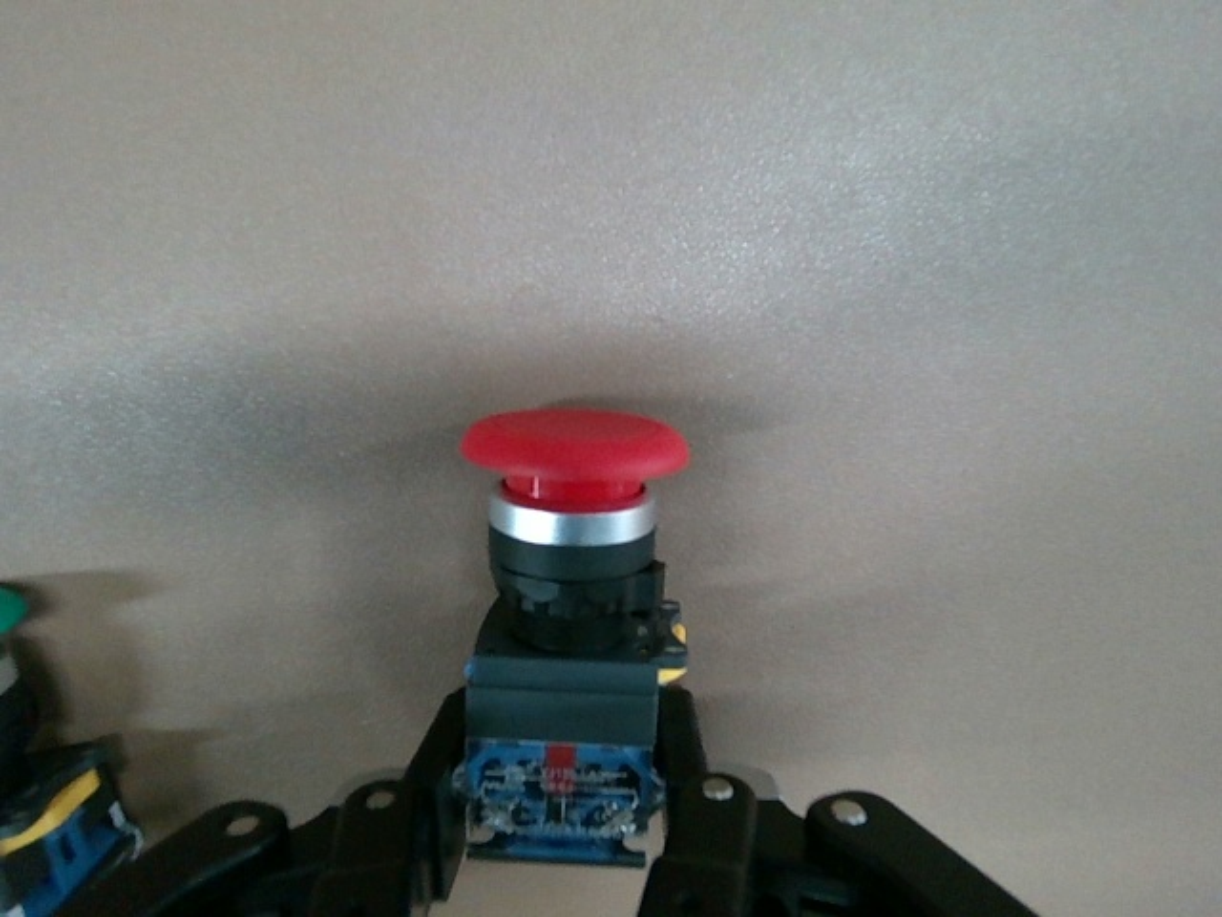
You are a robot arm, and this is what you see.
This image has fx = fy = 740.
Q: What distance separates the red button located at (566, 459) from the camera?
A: about 12.1cm
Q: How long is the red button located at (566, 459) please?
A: about 3.8cm
